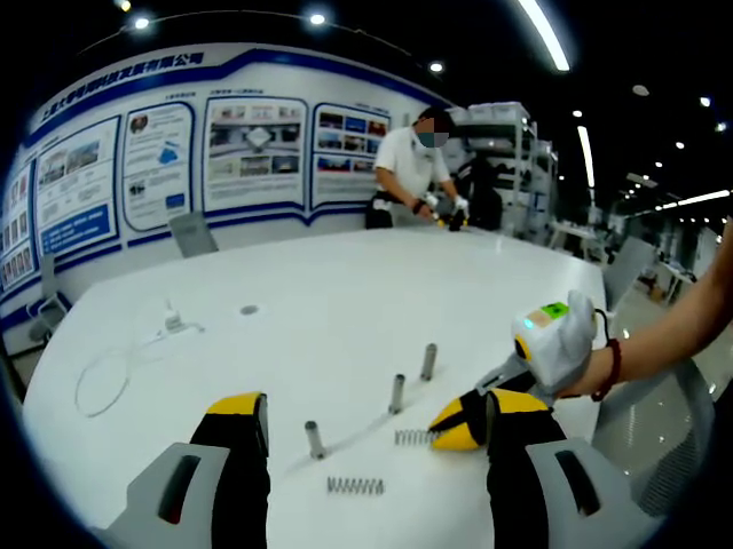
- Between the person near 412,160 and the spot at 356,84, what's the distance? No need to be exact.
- 1.5 m.
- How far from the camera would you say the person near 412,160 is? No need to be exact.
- 1.4 m.
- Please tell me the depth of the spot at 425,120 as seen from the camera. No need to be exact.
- 1.2 m.
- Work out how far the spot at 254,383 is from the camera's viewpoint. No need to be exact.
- 0.3 m.
